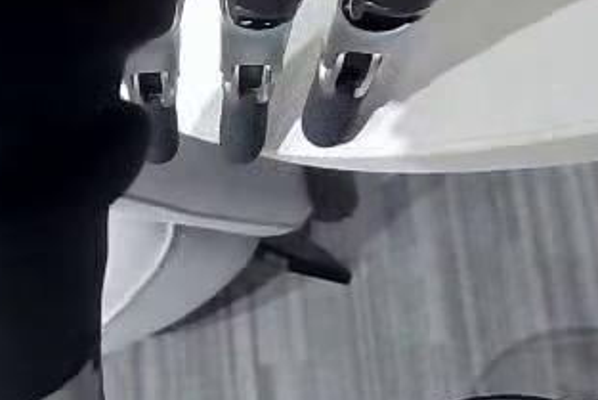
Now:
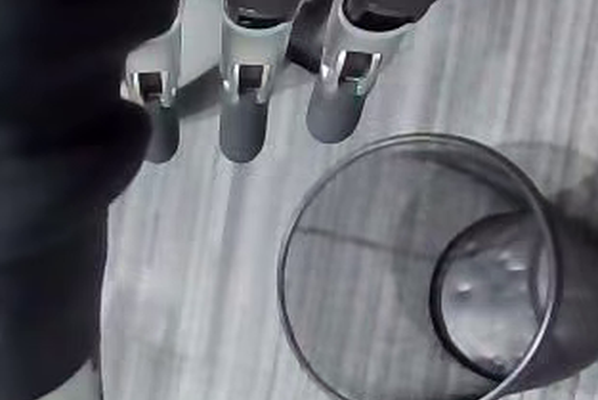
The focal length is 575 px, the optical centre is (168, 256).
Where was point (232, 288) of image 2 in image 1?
out of view
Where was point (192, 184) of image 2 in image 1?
[212, 394]
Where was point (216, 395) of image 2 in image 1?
out of view
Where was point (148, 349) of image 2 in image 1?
out of view
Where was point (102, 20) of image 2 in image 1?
on the gripper
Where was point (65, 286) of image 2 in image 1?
on the gripper
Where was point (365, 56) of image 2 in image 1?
on the gripper
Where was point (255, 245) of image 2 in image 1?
out of view
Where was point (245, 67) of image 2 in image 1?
on the gripper
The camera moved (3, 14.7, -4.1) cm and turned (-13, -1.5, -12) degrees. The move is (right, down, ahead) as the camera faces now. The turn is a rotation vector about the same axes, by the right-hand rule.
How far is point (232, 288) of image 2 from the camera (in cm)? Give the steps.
Same point in image 1: out of view, so can't triangulate
Depth ≈ 90.7 cm
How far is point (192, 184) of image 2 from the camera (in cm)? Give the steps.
Same point in image 1: (212, 394)
Lens distortion: small
Without the rotation = (212, 394) rotated by (13, 1.5, 12) degrees = (210, 269)
Disparity in y = 269 - 184 = 85 px
Pixels from centre = 269 - 256 = 13 px
Depth = (focal length × move down - pixels from centre × move ahead) / disparity = (575 × 14.7 - 13 × (-4.1)) / 85 = (8452.5 - (-53.3)) / 85 = 8505.8 / 85 = 100.1 cm
